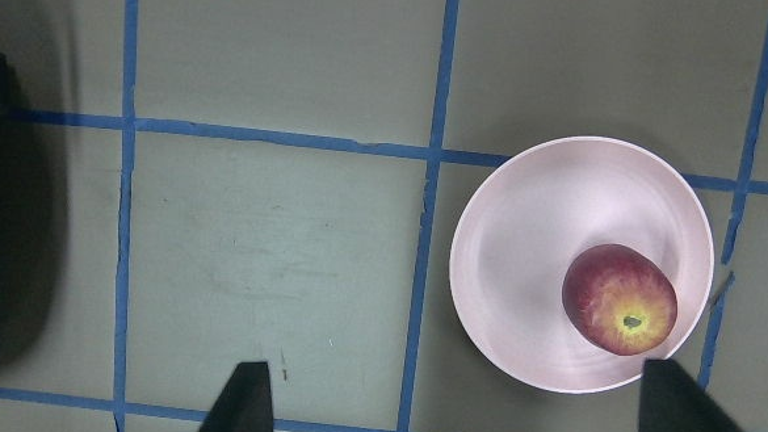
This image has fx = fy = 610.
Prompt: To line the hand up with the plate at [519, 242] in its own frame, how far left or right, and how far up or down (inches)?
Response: Right by 2.6 in and down by 1.5 in.

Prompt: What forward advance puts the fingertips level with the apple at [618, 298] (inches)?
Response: 10.0 in.

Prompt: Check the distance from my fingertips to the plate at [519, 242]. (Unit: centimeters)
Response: 33.0 cm.

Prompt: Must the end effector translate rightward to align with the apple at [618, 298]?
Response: Yes.

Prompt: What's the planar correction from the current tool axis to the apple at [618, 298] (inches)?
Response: Right by 4.9 in and down by 2.4 in.

